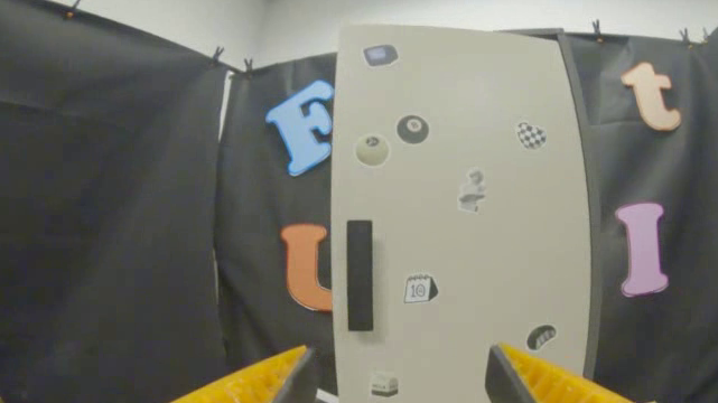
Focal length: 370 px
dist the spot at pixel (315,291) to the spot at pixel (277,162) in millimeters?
538 mm
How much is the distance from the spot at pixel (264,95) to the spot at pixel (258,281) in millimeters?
815 mm
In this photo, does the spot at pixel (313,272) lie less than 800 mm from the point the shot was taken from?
No
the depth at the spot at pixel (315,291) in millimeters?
1098 mm
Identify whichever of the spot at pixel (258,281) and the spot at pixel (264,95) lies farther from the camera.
The spot at pixel (264,95)
